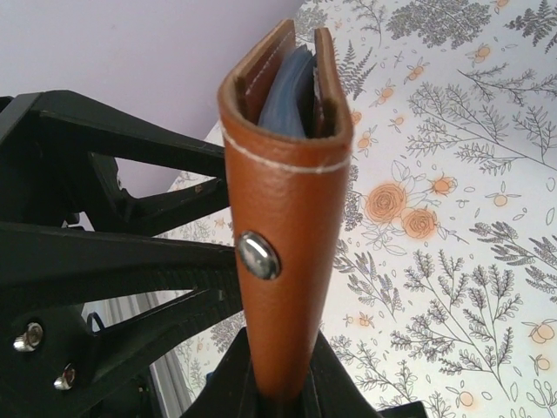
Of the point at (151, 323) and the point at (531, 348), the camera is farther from the point at (531, 348).
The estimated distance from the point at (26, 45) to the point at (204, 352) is 17.5 inches.
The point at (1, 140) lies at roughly 4.3 inches from the camera.
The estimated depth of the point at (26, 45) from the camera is 18.5 inches.
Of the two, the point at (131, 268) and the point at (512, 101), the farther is the point at (512, 101).
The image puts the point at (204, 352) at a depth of 17.6 inches.
